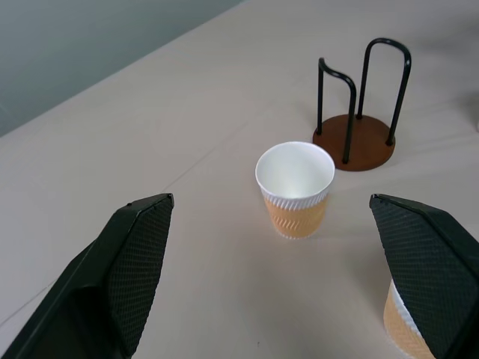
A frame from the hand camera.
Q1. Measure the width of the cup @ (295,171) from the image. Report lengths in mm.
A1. Approximately 67 mm

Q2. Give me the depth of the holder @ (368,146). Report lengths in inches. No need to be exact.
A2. Approximately 15 in

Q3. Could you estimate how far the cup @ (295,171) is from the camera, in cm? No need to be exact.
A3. Approximately 31 cm

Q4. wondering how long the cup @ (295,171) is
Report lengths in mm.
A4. Approximately 95 mm

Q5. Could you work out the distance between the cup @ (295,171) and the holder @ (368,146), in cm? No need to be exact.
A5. Approximately 13 cm

